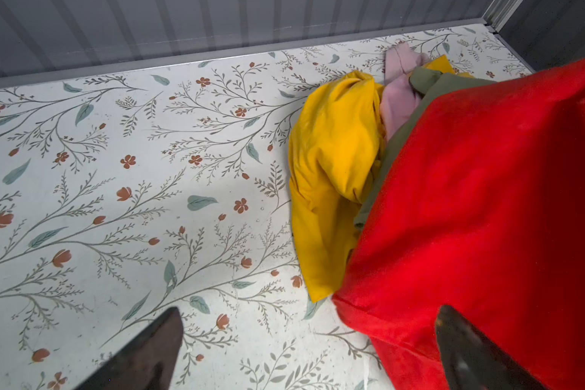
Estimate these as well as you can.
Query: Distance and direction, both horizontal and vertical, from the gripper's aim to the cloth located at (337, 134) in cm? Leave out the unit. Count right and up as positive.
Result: 3.1, 1.0
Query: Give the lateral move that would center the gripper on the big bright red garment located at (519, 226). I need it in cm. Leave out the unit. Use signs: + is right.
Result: 13.7
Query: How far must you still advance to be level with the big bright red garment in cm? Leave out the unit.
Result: 7.0
